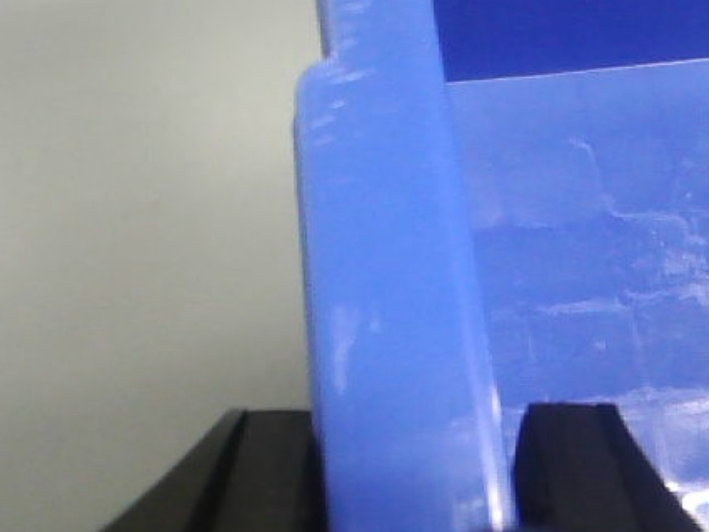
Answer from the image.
Question: What depth does the camera see point <578, 157> at in centimeters? Format: JSON
Answer: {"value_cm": 29.2}

Question: Report the depth value at point <706, 497>. Give it in centimeters. Format: JSON
Answer: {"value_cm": 26.1}

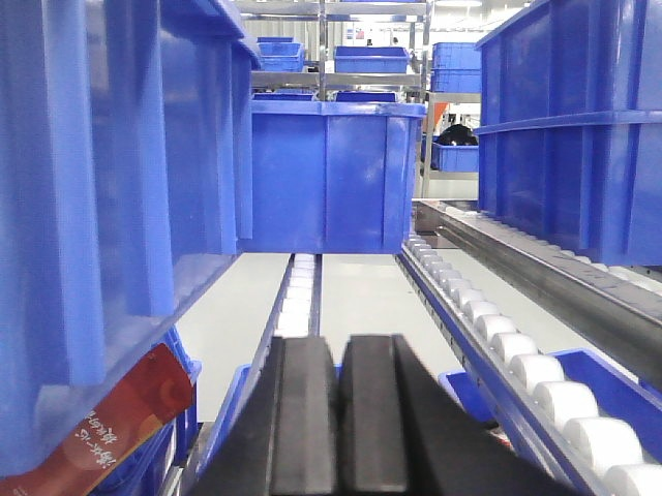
Question: What depth does the camera see point <577, 93> at in centimeters? Format: JSON
Answer: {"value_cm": 62.6}

Question: Report the depth value at point <74, 380>. Give it in centimeters. Format: JSON
Answer: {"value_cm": 17.6}

